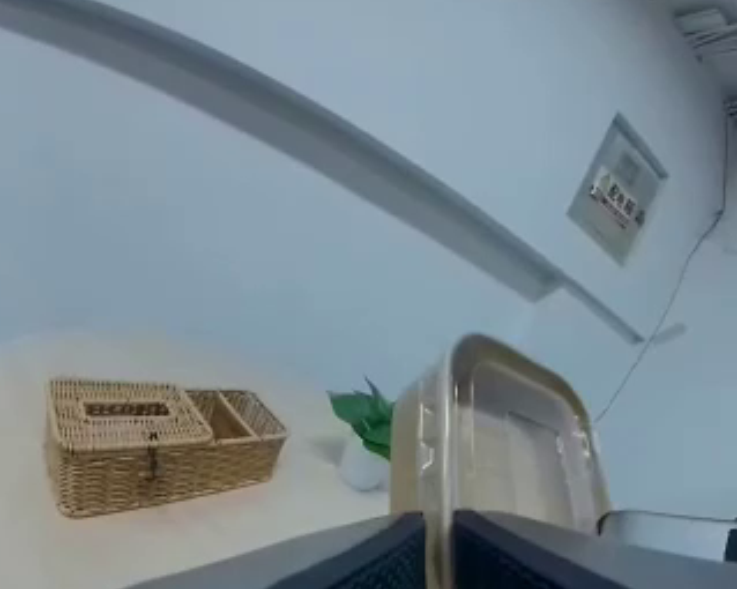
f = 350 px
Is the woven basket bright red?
No, it is tan.
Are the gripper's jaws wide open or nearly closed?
Nearly closed
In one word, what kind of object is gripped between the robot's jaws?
Container
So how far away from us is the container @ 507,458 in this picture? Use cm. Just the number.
14.0
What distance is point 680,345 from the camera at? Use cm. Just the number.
126.1
